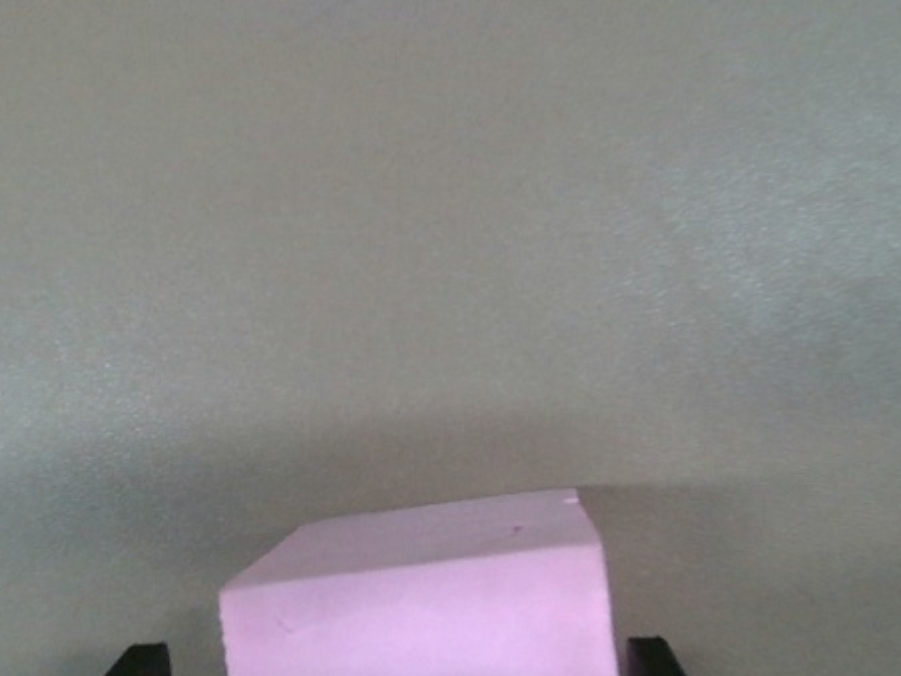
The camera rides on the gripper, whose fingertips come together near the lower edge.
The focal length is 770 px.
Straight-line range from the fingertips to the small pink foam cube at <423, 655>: 5.3 centimetres.
